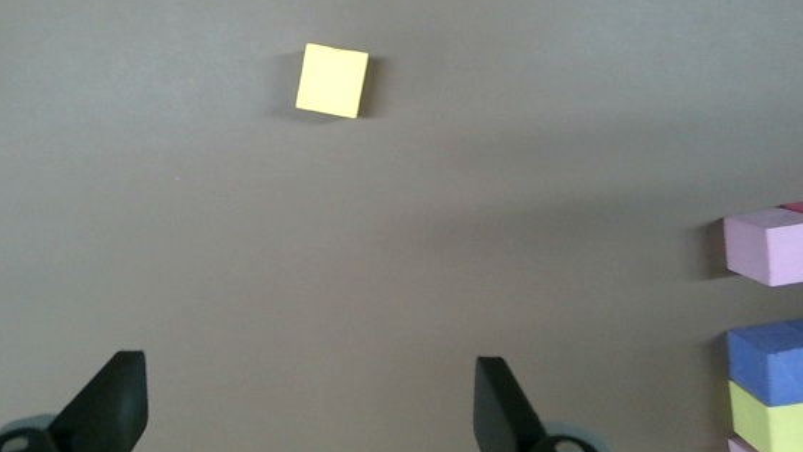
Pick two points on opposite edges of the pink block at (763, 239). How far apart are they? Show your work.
Real size ≈ 7.7 cm
Opposite edges: (763, 210), (763, 282)
Size in the image = 282 - 210 = 72 px
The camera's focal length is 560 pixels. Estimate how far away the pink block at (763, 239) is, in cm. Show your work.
Depth = focal length · real size / size in the image = 560 · 7.7 / 72 = 59.9 cm
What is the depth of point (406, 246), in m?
0.613
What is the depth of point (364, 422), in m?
0.643
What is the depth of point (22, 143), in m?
0.610
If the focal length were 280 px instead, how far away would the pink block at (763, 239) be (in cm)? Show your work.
Depth = focal length · real size / size in the image = 280 · 7.7 / 72 = 29.9 cm
